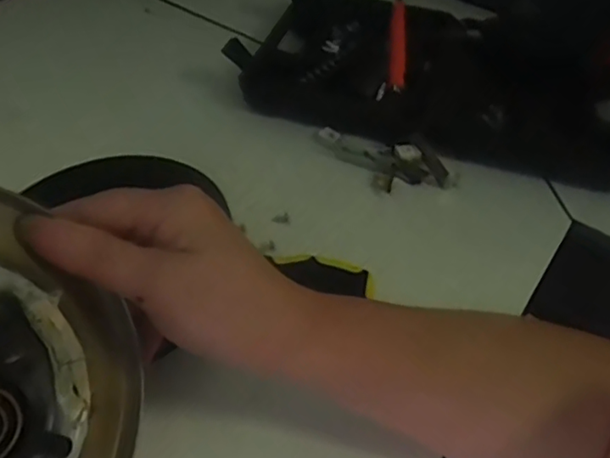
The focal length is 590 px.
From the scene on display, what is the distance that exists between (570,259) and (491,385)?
0.21 meters

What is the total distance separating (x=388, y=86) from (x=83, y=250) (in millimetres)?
370

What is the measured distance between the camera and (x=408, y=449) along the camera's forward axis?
30.4cm

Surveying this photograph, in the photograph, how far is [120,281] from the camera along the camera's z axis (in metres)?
0.23

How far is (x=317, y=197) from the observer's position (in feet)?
1.46

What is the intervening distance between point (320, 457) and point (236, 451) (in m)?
0.04

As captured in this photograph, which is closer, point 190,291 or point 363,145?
point 190,291

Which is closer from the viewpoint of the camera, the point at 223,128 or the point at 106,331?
the point at 106,331

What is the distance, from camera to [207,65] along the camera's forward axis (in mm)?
561

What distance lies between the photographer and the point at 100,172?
1.311ft

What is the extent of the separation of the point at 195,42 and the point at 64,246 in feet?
1.34

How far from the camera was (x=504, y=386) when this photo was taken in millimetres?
289

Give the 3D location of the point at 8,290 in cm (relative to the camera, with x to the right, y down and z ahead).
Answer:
(-10.4, 2.1, 21.2)

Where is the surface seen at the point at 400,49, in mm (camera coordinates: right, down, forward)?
(91, -172, 569)

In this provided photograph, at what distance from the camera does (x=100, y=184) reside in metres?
0.40

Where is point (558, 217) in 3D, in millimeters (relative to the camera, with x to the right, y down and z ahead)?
(196, -9, 453)

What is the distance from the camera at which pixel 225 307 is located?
8.84 inches

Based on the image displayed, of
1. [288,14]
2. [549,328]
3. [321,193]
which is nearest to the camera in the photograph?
[549,328]

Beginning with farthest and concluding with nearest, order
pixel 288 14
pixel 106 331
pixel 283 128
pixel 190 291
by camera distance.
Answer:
1. pixel 288 14
2. pixel 283 128
3. pixel 106 331
4. pixel 190 291

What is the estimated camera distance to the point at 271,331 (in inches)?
9.04

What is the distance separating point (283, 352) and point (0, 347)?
99 mm

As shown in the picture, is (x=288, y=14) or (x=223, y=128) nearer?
(x=223, y=128)

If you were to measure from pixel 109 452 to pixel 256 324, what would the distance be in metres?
0.09
